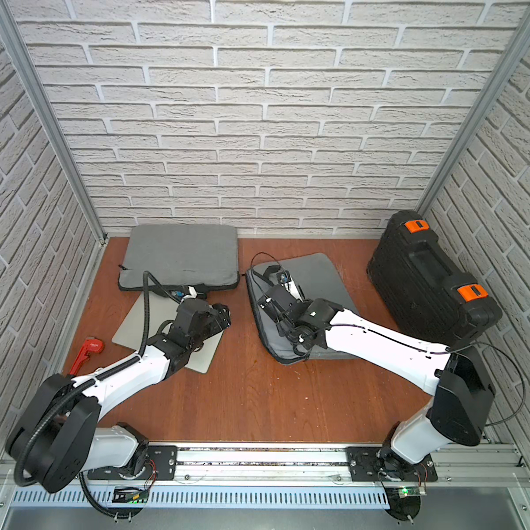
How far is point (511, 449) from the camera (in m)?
0.80
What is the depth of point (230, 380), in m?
0.89
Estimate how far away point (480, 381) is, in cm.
45.9
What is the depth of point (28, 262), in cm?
83.9
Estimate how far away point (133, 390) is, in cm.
53.9
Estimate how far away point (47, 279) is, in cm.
92.6
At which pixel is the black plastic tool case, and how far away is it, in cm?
(423, 292), 84.8 cm
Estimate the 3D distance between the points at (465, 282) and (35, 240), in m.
1.09
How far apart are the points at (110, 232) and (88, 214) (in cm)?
12.8
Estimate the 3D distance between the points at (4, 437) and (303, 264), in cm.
95.9
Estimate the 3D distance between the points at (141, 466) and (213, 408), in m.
0.22
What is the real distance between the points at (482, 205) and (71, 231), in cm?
124.4
